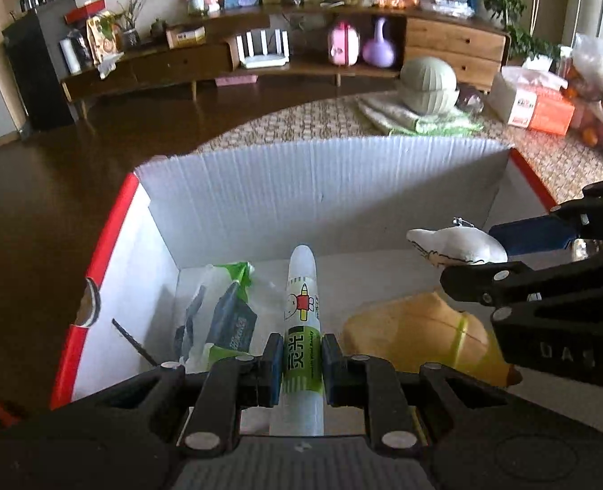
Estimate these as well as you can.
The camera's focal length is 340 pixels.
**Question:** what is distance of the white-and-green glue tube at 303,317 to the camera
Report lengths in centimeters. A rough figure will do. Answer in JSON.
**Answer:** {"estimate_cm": 16}

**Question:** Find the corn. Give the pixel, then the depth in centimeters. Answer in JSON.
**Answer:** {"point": null, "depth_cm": null}

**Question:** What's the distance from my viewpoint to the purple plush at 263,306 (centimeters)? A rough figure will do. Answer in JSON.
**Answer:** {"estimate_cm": null}

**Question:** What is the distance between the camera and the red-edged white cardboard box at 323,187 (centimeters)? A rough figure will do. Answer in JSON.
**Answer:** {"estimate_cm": 24}

